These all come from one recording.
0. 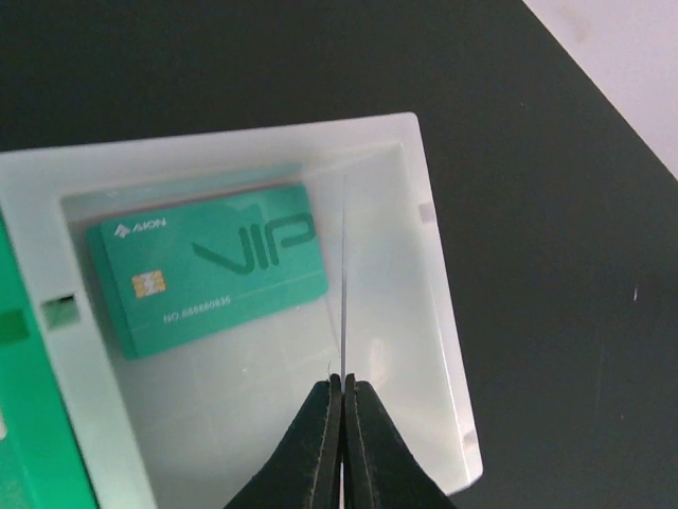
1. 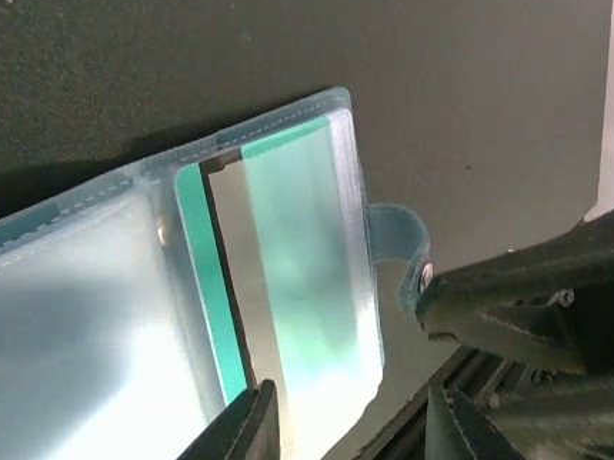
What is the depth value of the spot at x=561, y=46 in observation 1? 39.2 centimetres
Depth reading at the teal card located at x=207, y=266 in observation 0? 17.2 centimetres
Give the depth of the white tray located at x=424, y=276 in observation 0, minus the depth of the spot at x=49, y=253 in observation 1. 5.9 centimetres
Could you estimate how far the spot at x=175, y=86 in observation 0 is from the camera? 17.9 centimetres
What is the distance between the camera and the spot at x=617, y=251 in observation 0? 36.8 centimetres
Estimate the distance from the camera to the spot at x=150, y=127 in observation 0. 17.4 centimetres
